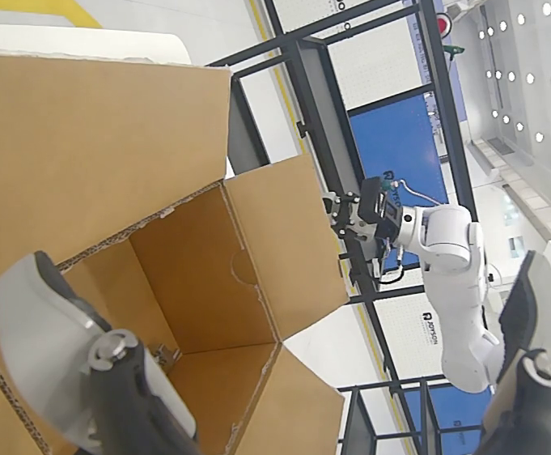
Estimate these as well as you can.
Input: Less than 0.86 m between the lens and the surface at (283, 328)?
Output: Yep.
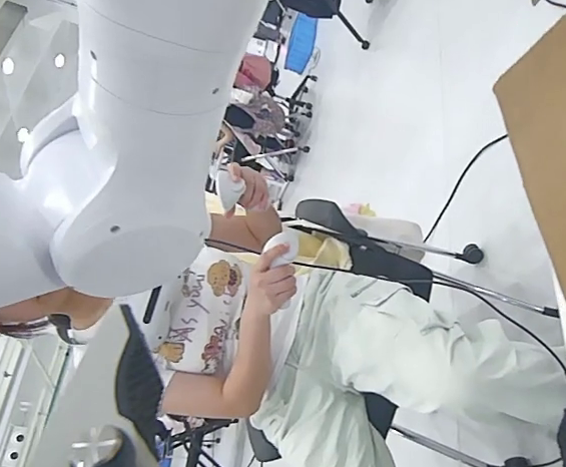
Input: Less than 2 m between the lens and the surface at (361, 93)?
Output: Nope.
